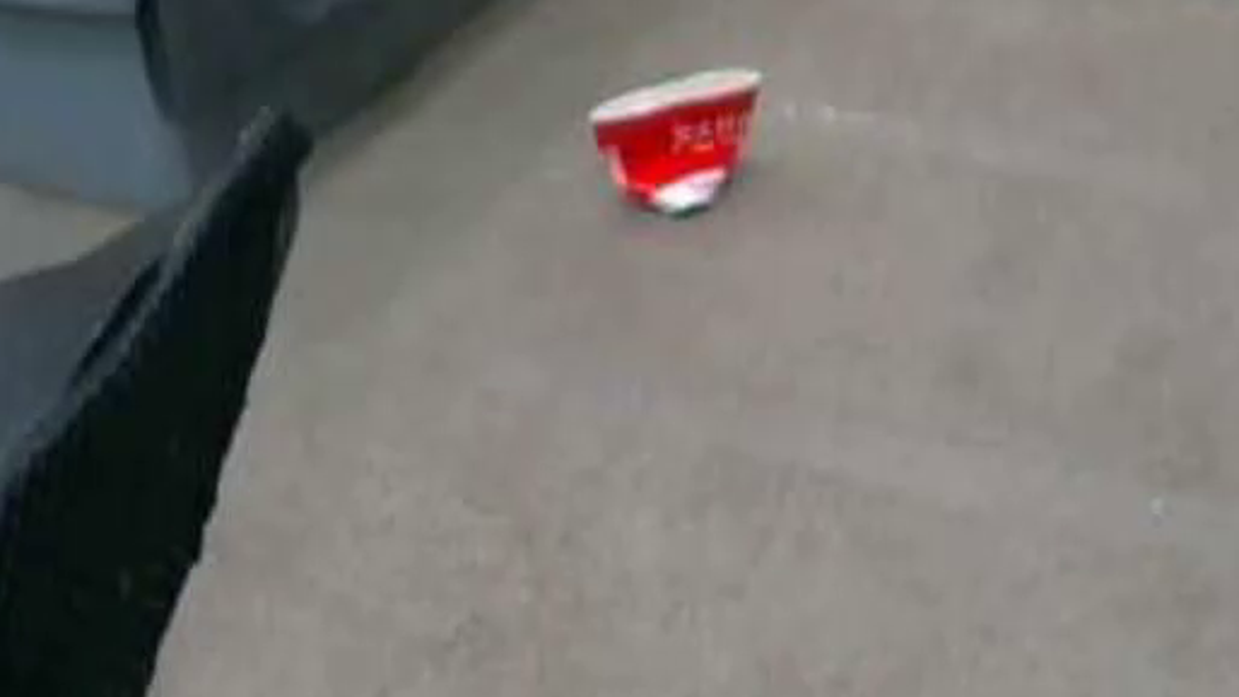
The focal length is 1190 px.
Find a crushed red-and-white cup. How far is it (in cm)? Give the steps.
Pixel: (678, 133)
Opposite edges: (608, 164), (749, 129)
Size in pixels = sqrt((749 - 608)^2 + (164 - 129)^2) = 145 px
True size: about 13.2 cm
Distance = focal length * true size / size in pixels = 1190 * 13.2 / 145 = 108.3 cm
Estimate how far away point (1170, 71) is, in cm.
122.6
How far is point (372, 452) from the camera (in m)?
0.876
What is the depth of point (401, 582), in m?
0.772
